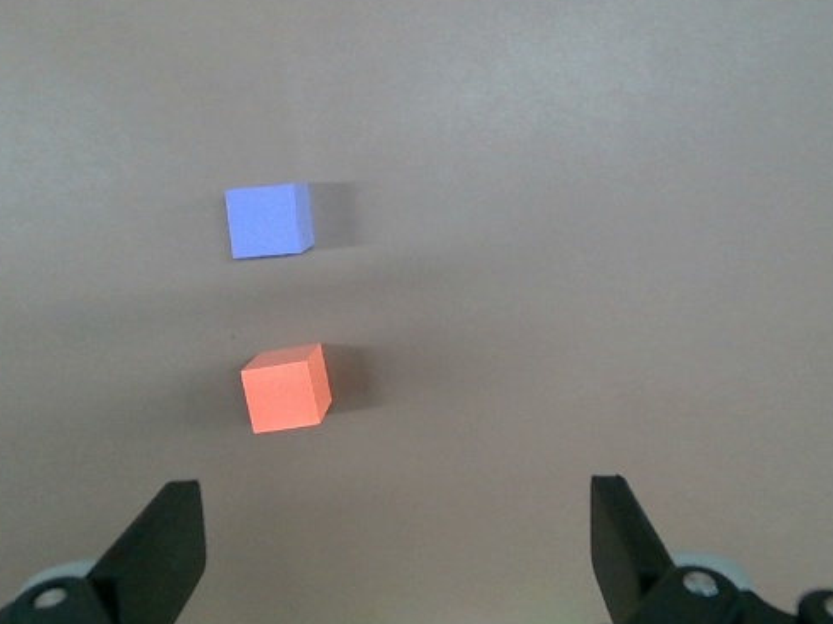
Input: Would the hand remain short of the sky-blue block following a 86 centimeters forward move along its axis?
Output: no
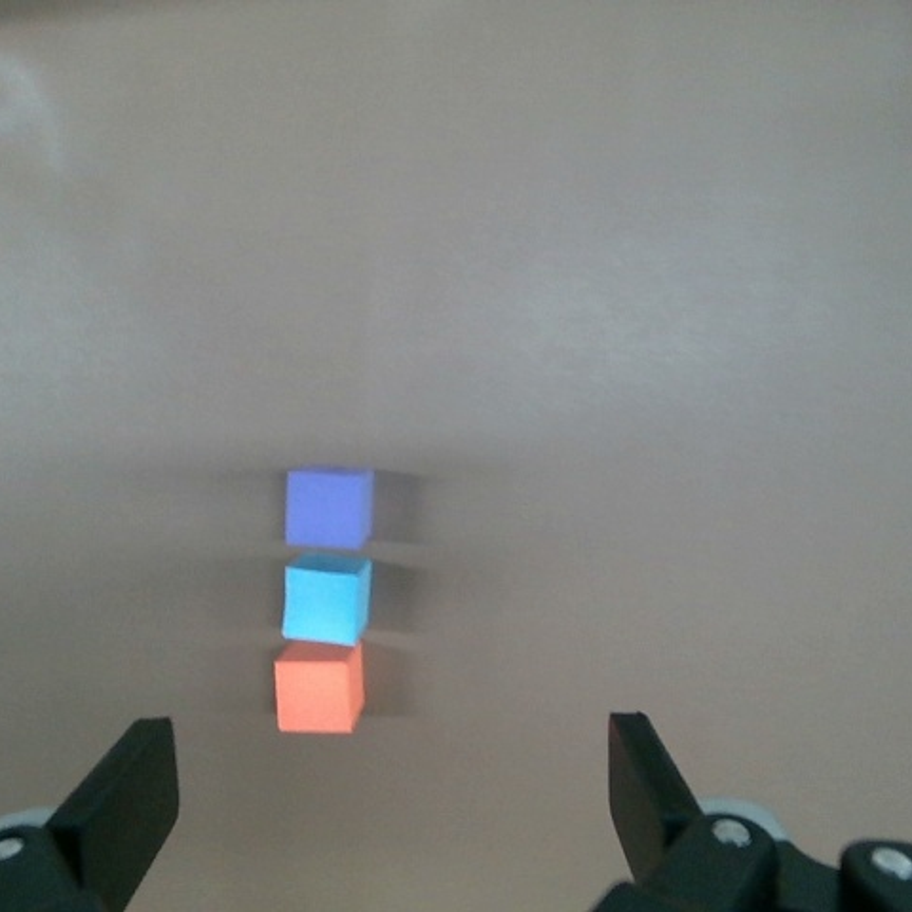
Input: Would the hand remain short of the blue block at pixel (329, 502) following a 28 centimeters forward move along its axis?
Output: yes
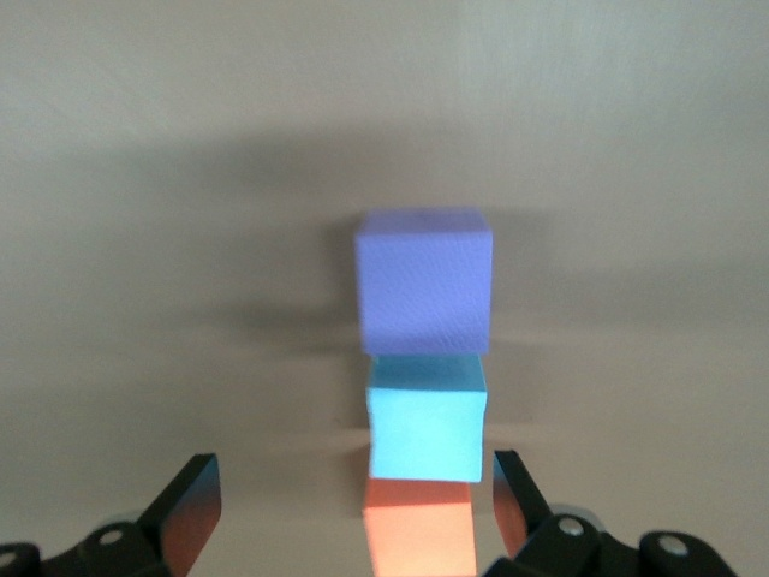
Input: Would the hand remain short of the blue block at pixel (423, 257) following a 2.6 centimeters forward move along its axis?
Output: yes
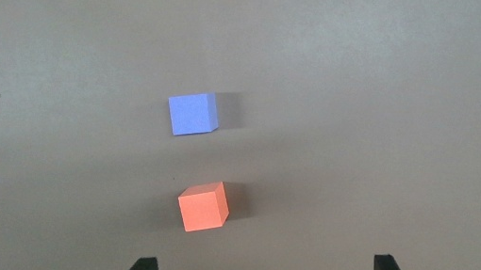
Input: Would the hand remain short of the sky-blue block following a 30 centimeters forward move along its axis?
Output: yes
